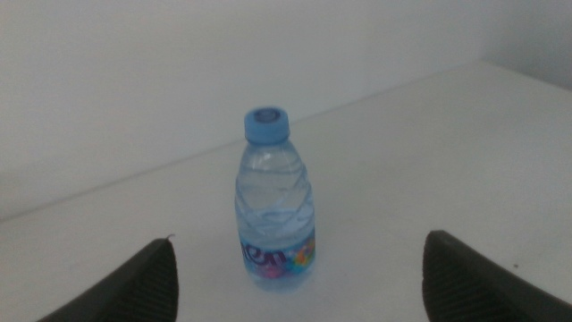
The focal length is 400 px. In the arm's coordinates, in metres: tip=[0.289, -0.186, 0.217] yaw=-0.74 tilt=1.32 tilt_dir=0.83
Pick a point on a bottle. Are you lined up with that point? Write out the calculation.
Bottle: at (273, 198)
Where the gripper would land if lowered vertically: below the picture
Error right in the picture ≈ -0.013 m
Error up in the picture ≈ 0.145 m
Picture right, in the arm's axes = (cos(yaw), sin(yaw)) = (cos(-0.74), sin(-0.74)) = (0.738, -0.674)
Picture up, in the arm's axes = (-sin(yaw), cos(yaw)) = (0.674, 0.738)
Move = error right * picture right + error up * picture up = -0.013 * (0.738, -0.674) + 0.145 * (0.674, 0.738) = (0.088, 0.116) m
New position = tip + move = (0.289, -0.186) + (0.088, 0.116) = (0.377, -0.070) m
Distance to move = sqrt(0.088^2 + 0.116^2) = 0.146 m
Lined up (within 0.02 m)? 0.146 >= 0.02, so no
